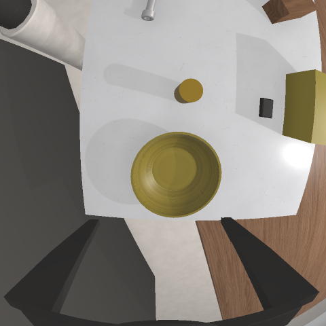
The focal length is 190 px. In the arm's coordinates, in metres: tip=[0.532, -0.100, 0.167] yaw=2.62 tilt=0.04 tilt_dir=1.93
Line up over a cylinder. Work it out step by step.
Cylinder: pixel (189, 91)
Where the gripper would land: (157, 171)
Error right in the image ≈ 0.036 m
Error up in the image ≈ 0.110 m
Image right, in the arm's axes = (cos(yaw), sin(yaw)) = (cos(2.62), sin(2.62)) = (-0.867, 0.498)
Image up, in the arm's axes = (-sin(yaw), cos(yaw)) = (-0.498, -0.867)
Move = error right × image right + error up × image up = 0.036 × (-0.867, 0.498) + 0.110 × (-0.498, -0.867) = (-0.086, -0.077) m
Goal = tip + move = (0.532, -0.100) + (-0.086, -0.077) = (0.446, -0.177) m
Distance to move = √((-0.086)² + (-0.077)²) = 0.115 m
Lined up to begin with (within 0.02 m)? 0.115 ≥ 0.02, so no
